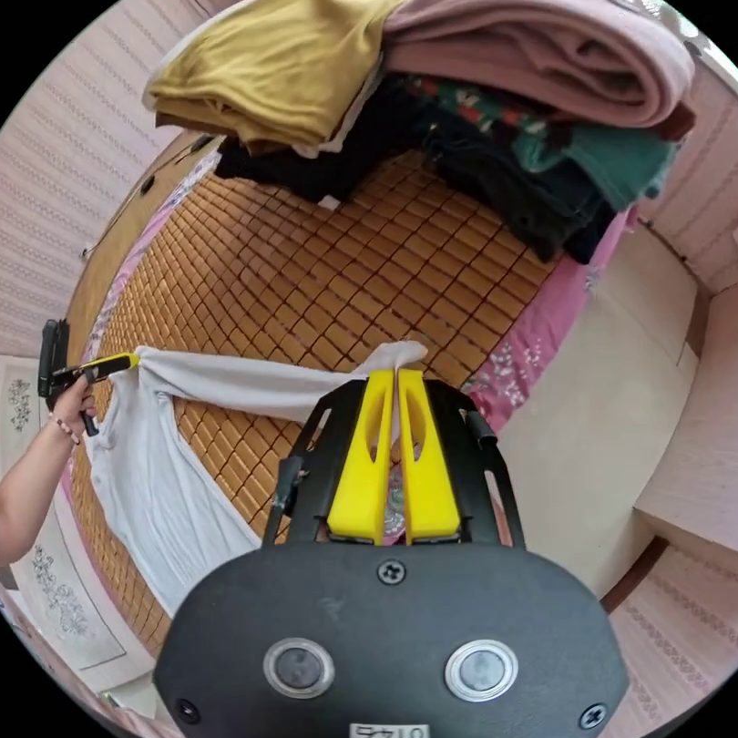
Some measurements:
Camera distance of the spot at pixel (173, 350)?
The depth is 373 millimeters.
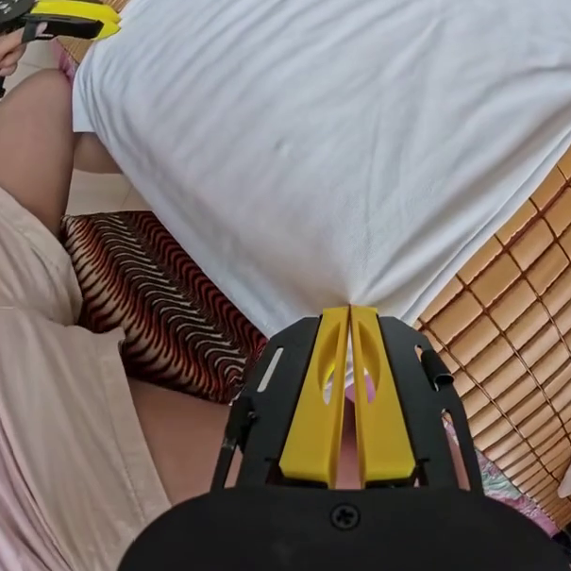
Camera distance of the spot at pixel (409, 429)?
The depth is 58 millimeters.
